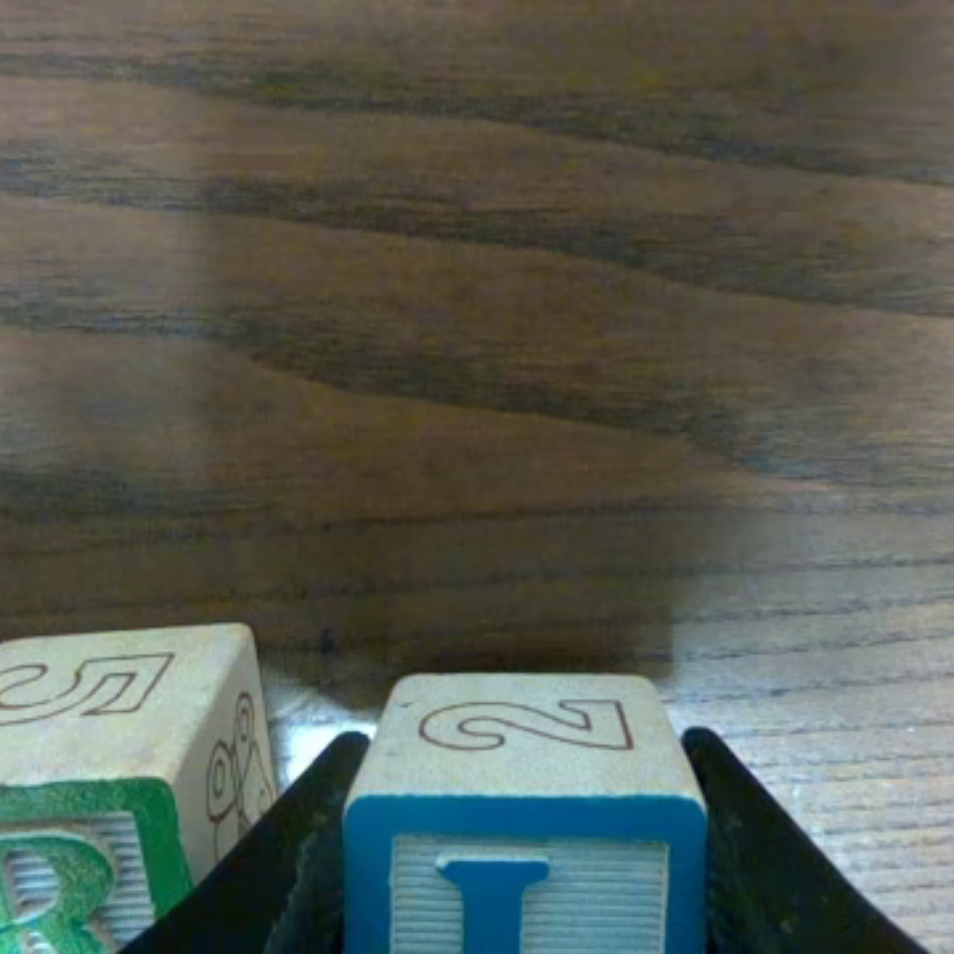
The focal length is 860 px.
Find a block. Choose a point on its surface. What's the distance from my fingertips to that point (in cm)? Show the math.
Where the fingertips would meet: at (500, 782), depth ≈ 9.5 cm
Block: at (523, 809), depth ≈ 7.3 cm
Forward = object depth - fingertip depth = 7.3 - 9.5 = -2.2 cm
Right of the fingertips ≈ 0.2 cm
Down from the fingertips ≈ -0.5 cm
Straight-line distance = sqrt(forward^2 + right^2 + down^2) = sqrt((-2.2)^2 + 0.2^2 + (-0.5)^2) = 2.3 cm
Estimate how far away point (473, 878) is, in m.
0.074
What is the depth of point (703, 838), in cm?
7.2
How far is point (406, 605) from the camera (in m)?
0.102
